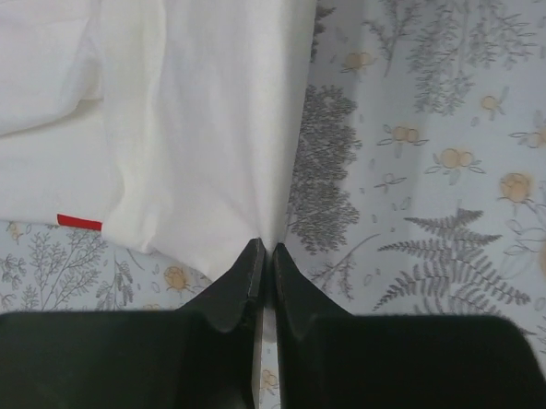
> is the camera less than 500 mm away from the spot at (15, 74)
Yes.
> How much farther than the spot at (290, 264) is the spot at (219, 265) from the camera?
139 mm.
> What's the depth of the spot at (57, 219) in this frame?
312 mm.
